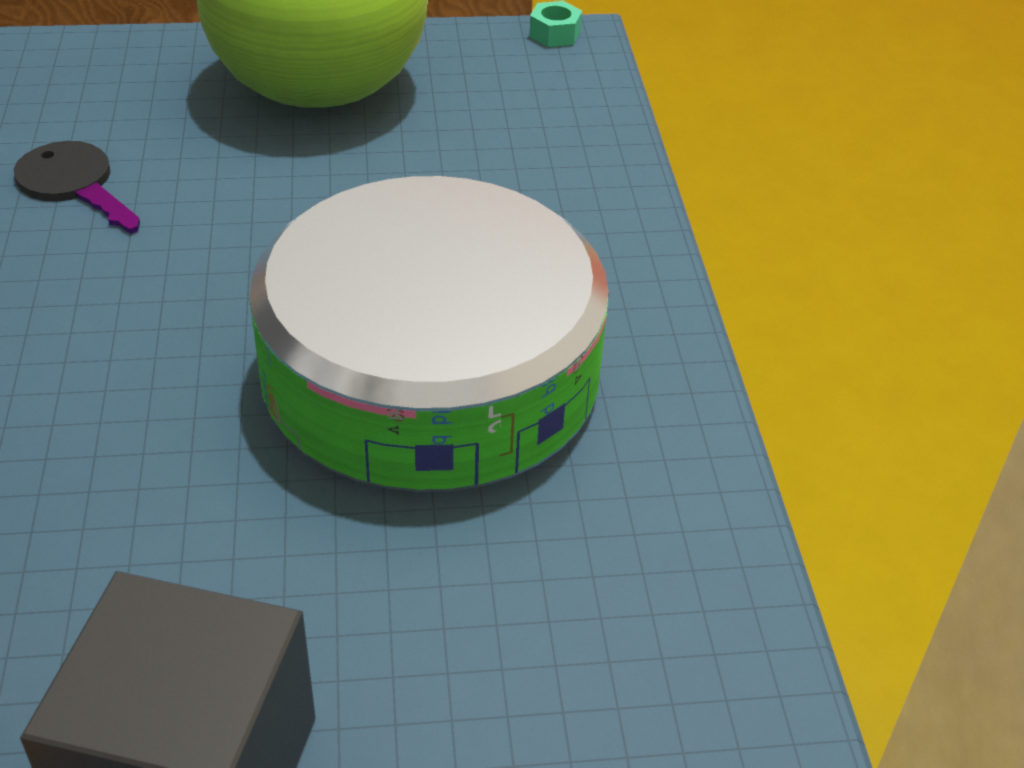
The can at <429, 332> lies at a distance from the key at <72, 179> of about 152 millimetres.
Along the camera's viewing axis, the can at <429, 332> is 301 millimetres out.
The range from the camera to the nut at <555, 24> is 458 millimetres.
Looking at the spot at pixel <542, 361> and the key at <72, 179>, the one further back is the key at <72, 179>.
